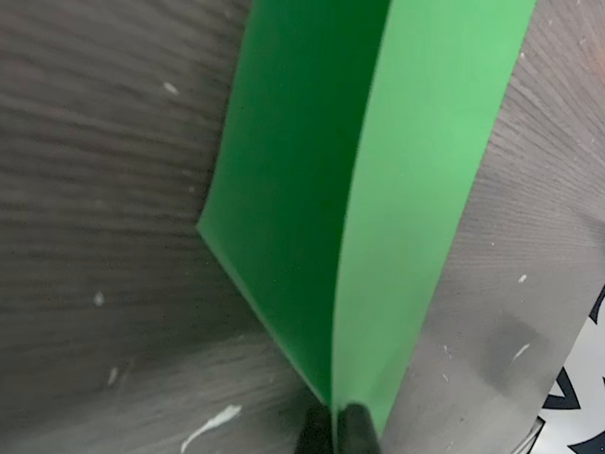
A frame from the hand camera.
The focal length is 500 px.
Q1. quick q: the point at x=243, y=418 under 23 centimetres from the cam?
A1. Yes

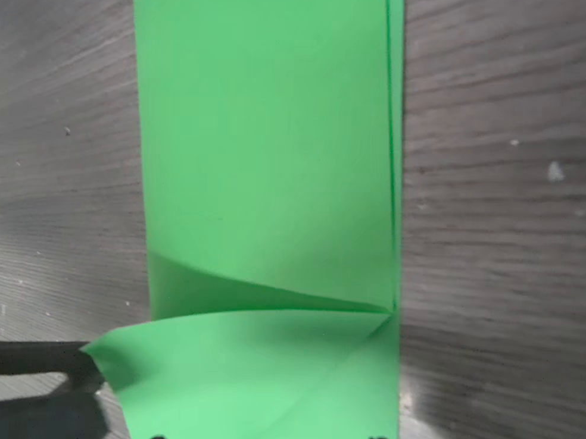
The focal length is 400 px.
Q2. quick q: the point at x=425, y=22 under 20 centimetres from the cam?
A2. Yes

